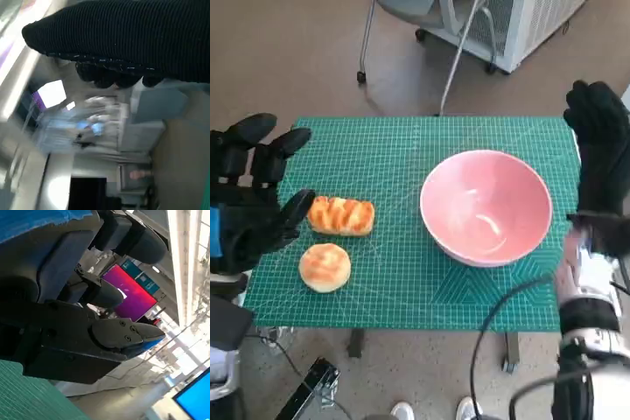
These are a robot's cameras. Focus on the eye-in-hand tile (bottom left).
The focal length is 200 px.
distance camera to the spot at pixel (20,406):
36 centimetres
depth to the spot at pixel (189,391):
107 centimetres
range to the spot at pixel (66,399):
52 centimetres
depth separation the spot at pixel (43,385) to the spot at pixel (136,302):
108 centimetres
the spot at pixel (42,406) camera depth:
41 centimetres
